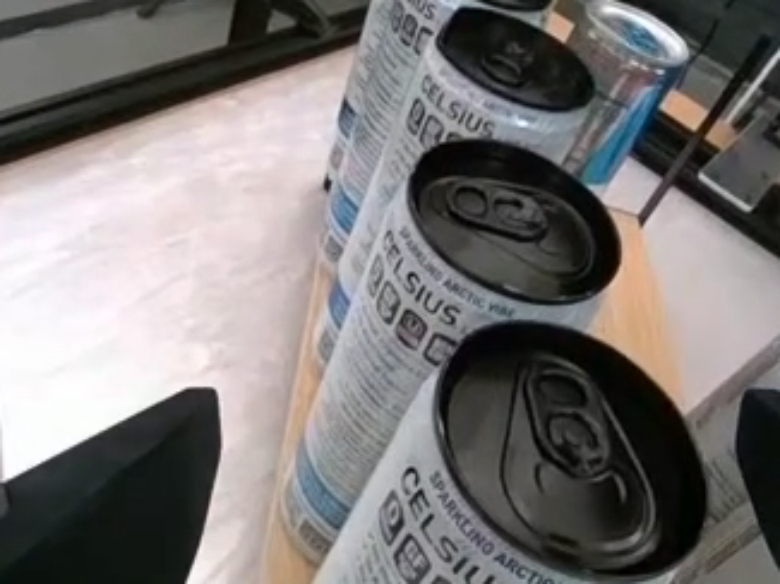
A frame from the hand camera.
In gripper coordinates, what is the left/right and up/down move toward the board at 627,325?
4.4 inches to the right / 4.4 inches down.
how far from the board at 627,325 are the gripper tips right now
13.2 inches.
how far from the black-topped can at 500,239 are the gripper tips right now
3.3 inches.
